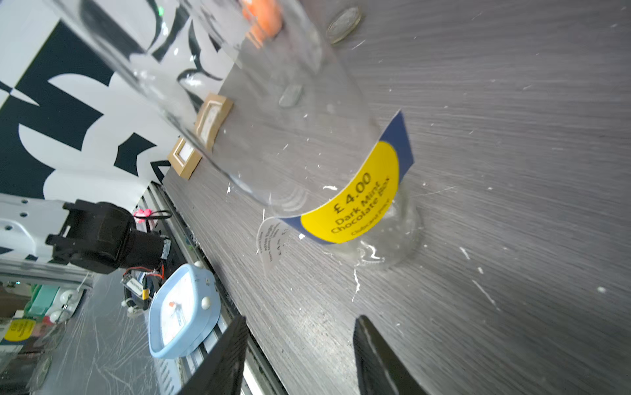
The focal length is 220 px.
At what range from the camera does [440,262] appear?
167mm

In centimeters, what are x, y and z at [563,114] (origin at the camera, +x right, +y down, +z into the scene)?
(18.4, -5.6, 15.6)

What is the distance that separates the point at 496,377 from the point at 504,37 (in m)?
0.25

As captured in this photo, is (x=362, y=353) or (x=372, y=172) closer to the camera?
(x=362, y=353)

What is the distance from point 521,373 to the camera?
12.6cm

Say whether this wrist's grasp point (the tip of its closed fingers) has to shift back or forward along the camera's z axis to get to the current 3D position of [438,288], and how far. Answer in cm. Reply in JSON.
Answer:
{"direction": "forward", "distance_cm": 6.6}

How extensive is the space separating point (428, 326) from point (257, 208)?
233 millimetres

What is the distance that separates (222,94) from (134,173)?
683mm

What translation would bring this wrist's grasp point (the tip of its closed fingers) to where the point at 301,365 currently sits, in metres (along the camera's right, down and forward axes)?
(-0.003, 0.089, 0.104)

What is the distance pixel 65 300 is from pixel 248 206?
0.62 meters

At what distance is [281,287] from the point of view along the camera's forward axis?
9.53 inches

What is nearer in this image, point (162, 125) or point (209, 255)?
point (209, 255)

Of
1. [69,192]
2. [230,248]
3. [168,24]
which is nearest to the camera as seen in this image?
[168,24]

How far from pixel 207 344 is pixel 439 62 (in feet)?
1.31

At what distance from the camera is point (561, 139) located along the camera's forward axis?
0.15m

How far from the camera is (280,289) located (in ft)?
0.79

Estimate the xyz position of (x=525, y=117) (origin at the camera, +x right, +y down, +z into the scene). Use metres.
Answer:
(0.170, -0.058, 0.168)

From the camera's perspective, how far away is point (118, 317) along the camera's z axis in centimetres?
43.4

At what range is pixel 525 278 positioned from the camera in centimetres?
13.8

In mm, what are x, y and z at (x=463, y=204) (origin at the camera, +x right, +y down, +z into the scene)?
(124, 4, 172)

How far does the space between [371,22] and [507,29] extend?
172mm

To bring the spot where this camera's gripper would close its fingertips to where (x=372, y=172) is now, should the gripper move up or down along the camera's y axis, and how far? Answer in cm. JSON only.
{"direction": "up", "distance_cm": 6.3}

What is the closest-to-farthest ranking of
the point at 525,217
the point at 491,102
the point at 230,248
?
1. the point at 525,217
2. the point at 491,102
3. the point at 230,248

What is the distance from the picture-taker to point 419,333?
0.520 feet

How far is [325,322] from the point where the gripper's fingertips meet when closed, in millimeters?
120

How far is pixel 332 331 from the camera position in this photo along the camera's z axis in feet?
0.64
